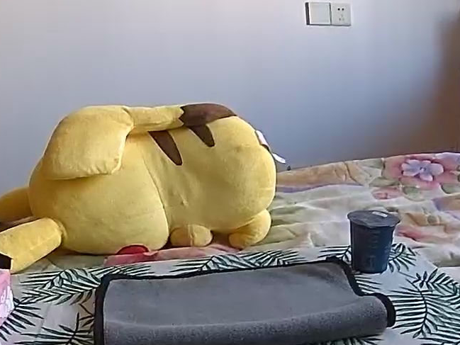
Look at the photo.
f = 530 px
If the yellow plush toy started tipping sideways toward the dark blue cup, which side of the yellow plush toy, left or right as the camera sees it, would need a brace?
Right
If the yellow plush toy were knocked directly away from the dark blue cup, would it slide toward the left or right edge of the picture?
Left
